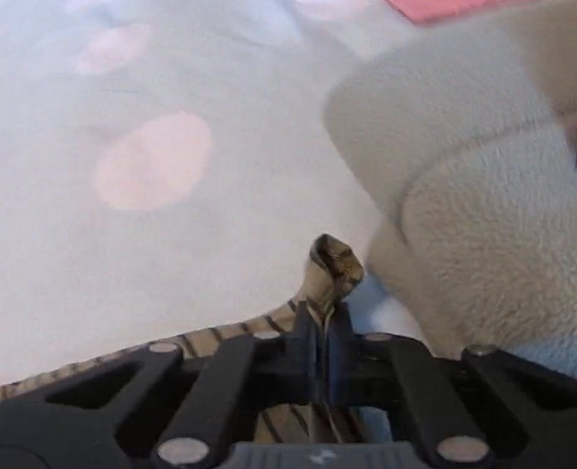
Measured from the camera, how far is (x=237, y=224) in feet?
0.674

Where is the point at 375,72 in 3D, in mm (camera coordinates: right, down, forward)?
(27, -51, 142)

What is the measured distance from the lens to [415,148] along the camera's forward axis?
122 mm

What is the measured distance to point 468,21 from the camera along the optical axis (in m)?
0.146

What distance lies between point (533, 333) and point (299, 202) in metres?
0.127

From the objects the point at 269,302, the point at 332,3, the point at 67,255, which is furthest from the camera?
the point at 332,3

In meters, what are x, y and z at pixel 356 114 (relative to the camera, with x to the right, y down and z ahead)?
(0.020, -0.036, 0.140)

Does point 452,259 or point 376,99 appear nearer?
point 452,259

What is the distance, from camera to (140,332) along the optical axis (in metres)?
0.189

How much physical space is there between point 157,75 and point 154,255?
5.33 inches

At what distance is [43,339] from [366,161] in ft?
0.546

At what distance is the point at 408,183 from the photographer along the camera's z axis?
120mm

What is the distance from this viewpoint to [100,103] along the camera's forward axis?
28.5cm

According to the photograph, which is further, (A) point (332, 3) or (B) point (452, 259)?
(A) point (332, 3)

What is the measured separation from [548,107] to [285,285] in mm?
115

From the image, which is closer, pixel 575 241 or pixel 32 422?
pixel 32 422

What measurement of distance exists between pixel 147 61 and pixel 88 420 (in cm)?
28.0

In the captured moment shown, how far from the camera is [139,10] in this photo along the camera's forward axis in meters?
0.348

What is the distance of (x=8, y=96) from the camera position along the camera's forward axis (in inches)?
13.15

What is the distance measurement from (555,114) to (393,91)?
4.8 centimetres

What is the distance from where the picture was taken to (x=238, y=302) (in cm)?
18.6

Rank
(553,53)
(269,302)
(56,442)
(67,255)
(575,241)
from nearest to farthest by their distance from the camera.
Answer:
(56,442) < (575,241) < (553,53) < (269,302) < (67,255)

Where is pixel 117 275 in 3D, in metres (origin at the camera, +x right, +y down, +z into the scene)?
(-0.078, 0.019, 0.206)
